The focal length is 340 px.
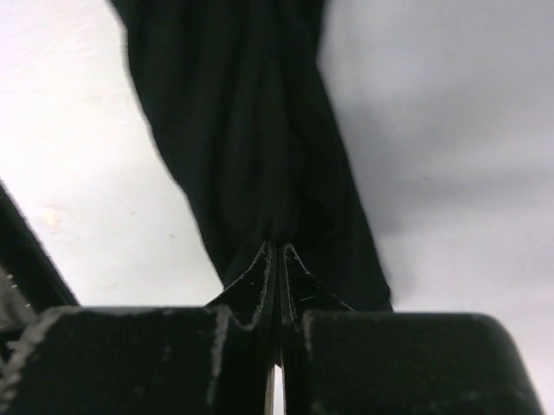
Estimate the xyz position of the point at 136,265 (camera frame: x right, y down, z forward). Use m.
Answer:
(-0.085, 0.033, 0.199)

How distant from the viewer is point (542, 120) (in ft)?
0.450

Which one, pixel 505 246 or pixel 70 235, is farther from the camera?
pixel 70 235

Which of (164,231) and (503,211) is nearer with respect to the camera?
(503,211)

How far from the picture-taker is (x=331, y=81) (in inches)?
5.51

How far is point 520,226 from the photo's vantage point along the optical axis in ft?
0.525

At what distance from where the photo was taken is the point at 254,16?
12.9 cm

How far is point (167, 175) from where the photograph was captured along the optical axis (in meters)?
0.169

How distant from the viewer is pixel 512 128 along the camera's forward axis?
14.0 centimetres

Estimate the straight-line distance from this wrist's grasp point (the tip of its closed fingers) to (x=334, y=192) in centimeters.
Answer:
3.6

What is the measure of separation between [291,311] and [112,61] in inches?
5.34

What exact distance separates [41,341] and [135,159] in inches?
5.82

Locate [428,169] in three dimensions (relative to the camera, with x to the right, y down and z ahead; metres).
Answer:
(0.066, -0.018, 0.152)

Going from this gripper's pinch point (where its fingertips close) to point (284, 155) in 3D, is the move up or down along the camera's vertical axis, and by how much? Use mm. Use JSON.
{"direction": "up", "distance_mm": 41}

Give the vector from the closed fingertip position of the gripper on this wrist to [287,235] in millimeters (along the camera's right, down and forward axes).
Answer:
(4, -5, 5)

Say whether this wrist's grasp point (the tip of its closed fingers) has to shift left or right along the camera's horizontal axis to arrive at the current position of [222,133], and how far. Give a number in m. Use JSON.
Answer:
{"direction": "left", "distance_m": 0.024}

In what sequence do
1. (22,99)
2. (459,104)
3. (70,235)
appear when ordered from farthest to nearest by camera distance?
(70,235), (22,99), (459,104)

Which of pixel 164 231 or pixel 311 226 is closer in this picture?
pixel 311 226

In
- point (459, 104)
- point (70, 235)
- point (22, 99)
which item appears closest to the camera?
point (459, 104)

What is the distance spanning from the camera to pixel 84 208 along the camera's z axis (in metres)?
0.184

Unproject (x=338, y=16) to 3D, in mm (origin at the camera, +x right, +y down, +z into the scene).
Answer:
(22, -74, 129)

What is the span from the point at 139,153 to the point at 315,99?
8.9cm

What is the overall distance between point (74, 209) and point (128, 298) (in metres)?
0.065

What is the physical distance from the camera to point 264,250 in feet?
0.424

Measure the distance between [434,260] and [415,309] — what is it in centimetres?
3.4

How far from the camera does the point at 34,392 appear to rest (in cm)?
3.0
